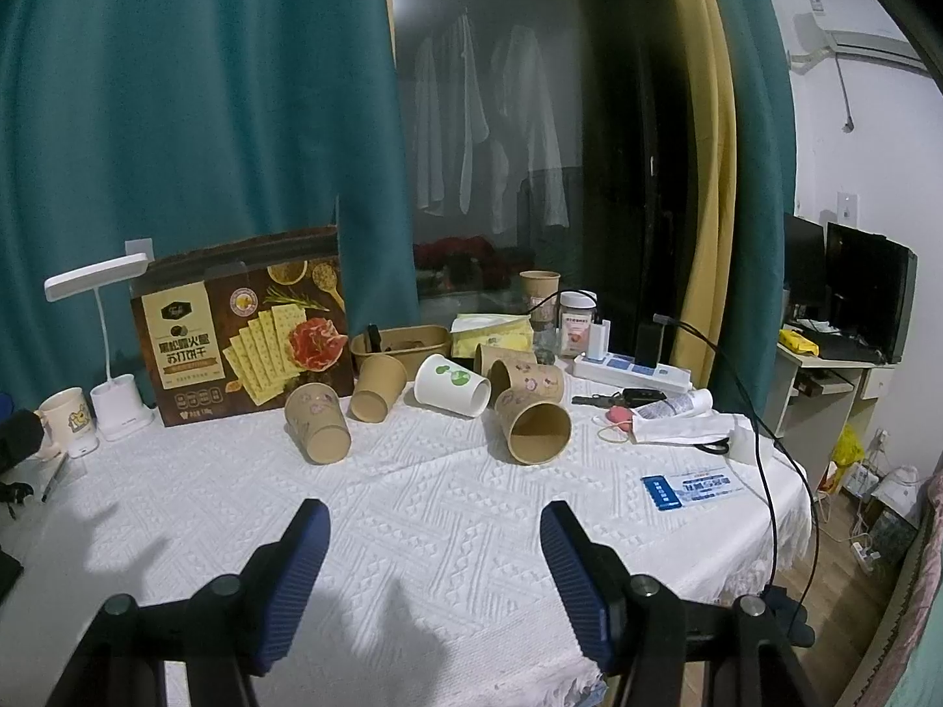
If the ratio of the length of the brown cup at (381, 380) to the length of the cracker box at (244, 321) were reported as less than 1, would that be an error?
No

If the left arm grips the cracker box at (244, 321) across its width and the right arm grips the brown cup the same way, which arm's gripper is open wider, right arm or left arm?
Left arm

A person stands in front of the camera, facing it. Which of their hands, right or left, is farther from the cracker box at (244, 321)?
Left

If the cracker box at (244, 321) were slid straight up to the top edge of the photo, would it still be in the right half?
No

